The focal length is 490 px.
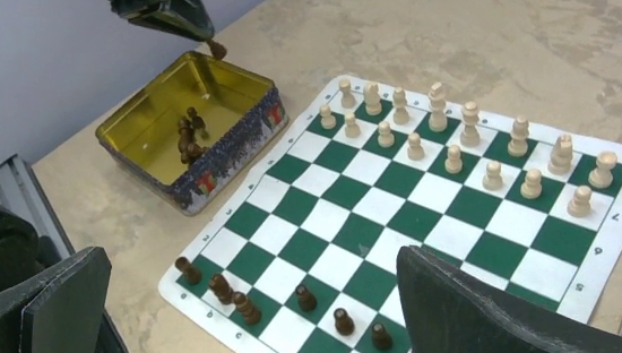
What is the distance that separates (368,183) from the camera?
1.628 feet

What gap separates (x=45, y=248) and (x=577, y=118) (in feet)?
1.872

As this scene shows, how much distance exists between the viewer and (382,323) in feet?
1.317

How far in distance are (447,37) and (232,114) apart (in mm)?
272

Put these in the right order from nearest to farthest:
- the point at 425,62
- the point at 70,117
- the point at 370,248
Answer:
the point at 370,248, the point at 425,62, the point at 70,117

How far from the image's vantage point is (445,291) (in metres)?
0.115

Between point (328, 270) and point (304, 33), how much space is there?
0.376 metres

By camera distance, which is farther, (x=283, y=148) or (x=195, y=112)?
(x=195, y=112)

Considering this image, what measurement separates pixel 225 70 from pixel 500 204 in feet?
1.133

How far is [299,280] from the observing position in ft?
1.458

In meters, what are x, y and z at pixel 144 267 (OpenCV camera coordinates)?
(-0.175, 0.095, 0.495)

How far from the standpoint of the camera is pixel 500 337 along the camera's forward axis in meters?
0.089

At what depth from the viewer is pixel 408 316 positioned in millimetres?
140

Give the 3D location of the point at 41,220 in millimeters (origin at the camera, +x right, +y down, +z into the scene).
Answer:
(-335, 54, 574)

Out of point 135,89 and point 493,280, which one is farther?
point 135,89

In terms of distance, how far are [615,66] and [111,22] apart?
60.8 centimetres

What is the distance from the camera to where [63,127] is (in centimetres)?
70.1

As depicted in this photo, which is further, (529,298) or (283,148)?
(283,148)

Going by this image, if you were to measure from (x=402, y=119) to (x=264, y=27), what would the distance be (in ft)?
0.971

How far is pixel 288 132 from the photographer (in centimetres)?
56.9

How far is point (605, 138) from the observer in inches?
18.52

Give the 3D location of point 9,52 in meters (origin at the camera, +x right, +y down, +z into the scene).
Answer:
(-0.392, -0.162, 0.606)

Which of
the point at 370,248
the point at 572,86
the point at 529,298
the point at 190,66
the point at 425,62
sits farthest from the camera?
the point at 190,66
